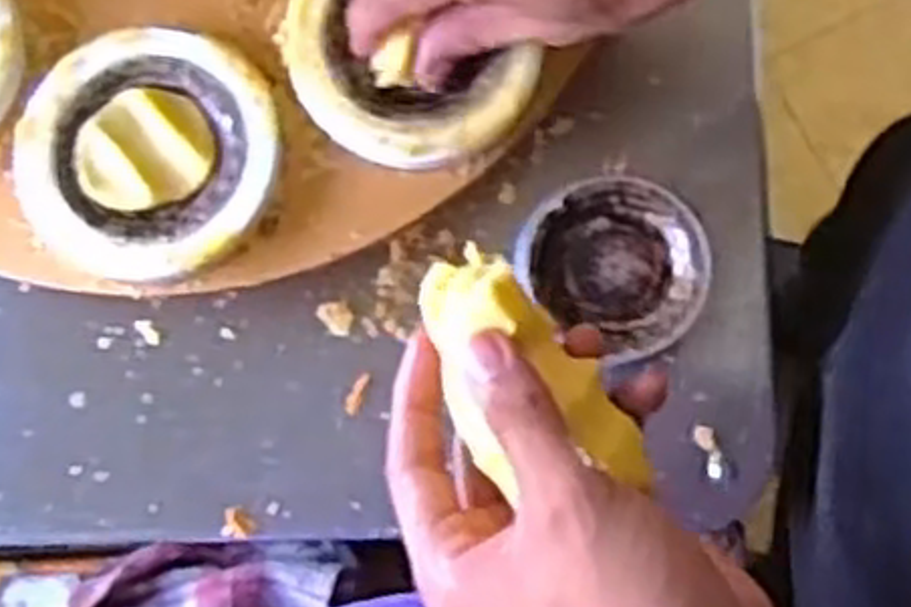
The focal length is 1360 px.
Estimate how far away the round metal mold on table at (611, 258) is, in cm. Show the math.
Edges: (549, 200), (685, 337)
Actual size ≈ 8.3 cm
Size in pixels = √((685 − 549)² + (337 − 200)²) = 193 px
Depth = focal length × actual size / size in pixels = 1360 × 8.3 / 193 = 58.5 cm
